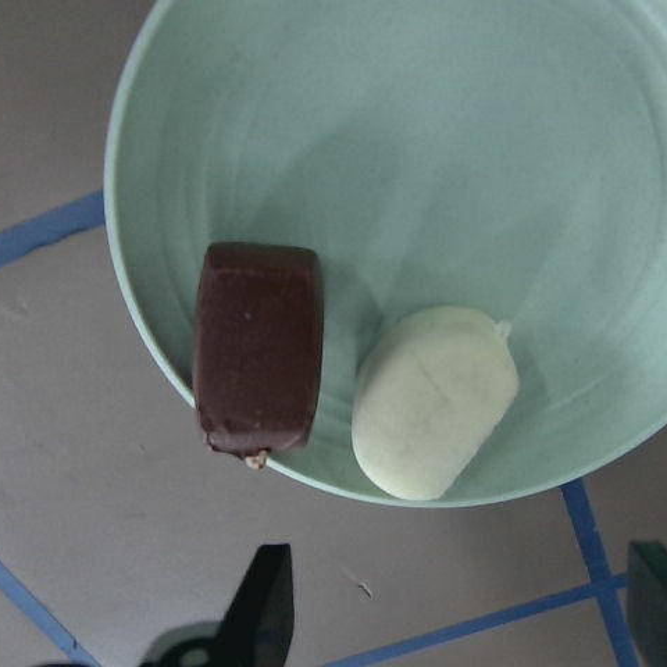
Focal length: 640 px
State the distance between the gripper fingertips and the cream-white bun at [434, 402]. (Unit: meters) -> roughly 0.053 meters
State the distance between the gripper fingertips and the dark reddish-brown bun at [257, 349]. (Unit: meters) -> roughly 0.079 meters
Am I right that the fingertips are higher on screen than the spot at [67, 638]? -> yes
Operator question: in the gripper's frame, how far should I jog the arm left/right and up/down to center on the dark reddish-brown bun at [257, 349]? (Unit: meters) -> 0.055 meters to the left, 0.051 meters up
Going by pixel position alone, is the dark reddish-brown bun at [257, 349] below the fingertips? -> no
